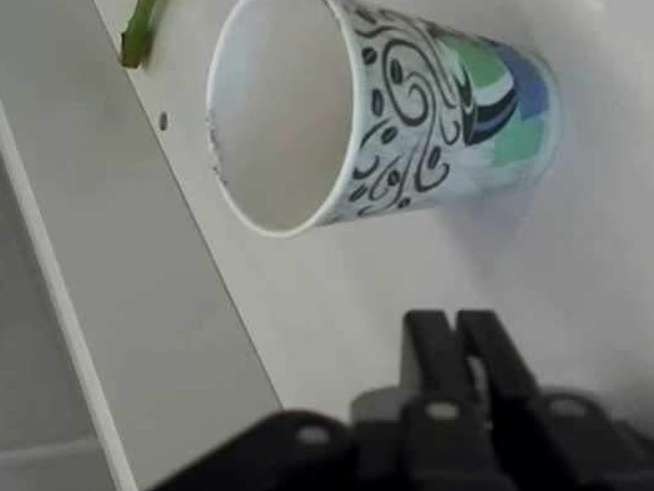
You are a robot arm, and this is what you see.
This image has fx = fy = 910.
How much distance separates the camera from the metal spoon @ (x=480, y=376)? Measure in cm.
about 14.5 cm
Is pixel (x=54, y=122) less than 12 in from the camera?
no
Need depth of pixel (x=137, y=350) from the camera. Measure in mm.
about 489 mm
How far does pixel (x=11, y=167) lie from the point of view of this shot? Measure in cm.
about 54.5 cm
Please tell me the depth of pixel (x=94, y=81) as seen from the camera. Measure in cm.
about 62.0 cm
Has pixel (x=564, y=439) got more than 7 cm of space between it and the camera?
yes
